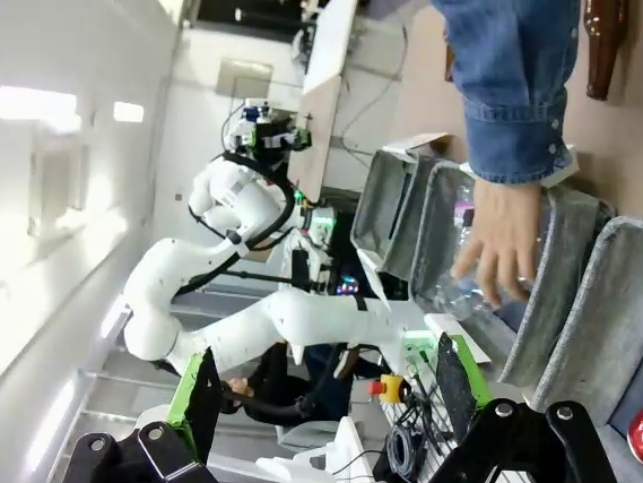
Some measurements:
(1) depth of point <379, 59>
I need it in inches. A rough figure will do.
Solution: Maybe 85 inches.
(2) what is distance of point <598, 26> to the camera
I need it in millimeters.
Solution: About 331 millimeters.
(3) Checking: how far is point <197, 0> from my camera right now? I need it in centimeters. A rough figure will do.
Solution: The camera is 475 centimeters from point <197, 0>.
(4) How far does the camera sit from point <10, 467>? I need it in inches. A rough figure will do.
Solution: Somewhere near 85 inches.
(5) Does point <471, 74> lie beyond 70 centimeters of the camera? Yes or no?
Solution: no
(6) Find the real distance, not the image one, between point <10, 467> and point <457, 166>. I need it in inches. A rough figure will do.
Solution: It's about 140 inches.
